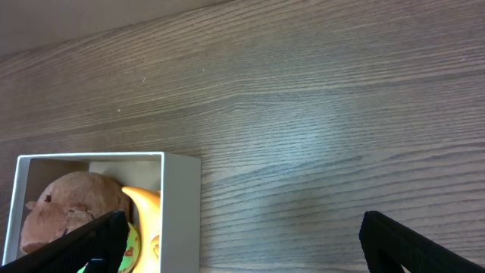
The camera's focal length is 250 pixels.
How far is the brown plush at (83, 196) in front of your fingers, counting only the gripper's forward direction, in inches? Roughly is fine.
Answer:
6 in
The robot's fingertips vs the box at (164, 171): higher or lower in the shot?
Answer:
lower
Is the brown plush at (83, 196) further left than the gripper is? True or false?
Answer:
true
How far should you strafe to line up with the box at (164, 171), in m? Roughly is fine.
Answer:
0.08 m left
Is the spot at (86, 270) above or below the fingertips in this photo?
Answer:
below
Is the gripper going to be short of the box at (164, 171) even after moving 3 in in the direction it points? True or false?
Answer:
true
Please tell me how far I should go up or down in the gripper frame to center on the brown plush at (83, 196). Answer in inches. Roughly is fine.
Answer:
4 in down
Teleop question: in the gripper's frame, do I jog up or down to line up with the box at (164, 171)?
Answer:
down
